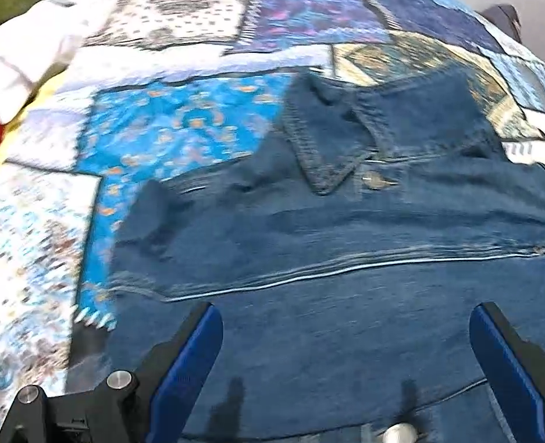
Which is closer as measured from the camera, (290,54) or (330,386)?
(330,386)

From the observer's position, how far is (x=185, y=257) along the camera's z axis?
26.1cm

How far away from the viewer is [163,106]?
1.158 feet

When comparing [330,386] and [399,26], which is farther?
[399,26]

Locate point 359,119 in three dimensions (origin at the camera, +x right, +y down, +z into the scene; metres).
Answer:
(0.076, -0.091, 0.302)

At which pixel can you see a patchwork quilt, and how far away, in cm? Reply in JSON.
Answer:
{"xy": [182, 29], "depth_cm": 46.0}

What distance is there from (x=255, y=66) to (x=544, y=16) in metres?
1.799

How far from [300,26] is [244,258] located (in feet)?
1.101

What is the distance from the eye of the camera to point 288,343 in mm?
221

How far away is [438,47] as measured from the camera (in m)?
0.373

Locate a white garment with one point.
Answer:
(25,59)

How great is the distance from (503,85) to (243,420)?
0.469 m

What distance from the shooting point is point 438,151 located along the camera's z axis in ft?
0.944

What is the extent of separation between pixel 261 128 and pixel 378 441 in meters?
0.284

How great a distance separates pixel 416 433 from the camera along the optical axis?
163 millimetres

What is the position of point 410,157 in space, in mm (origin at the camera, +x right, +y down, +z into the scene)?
(119, -56, 291)

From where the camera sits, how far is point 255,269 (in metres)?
0.253

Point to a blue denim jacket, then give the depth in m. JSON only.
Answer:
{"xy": [345, 215], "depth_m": 0.272}

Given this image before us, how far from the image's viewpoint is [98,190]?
1.036 feet
